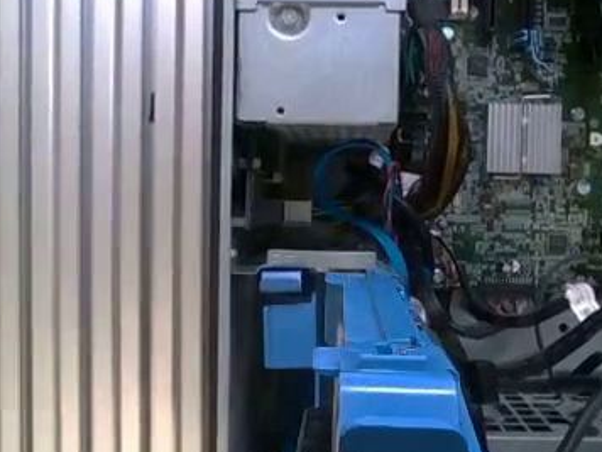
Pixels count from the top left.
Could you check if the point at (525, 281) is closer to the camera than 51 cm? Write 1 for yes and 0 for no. 1
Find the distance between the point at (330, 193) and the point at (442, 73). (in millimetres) Looks like 80 mm.
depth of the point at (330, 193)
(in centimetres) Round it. I'd estimate 34 cm.
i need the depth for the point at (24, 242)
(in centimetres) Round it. Roughly 44 cm.
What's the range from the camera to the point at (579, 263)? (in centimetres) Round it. 40 cm or so.
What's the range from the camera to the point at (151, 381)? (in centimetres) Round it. Its depth is about 44 cm.
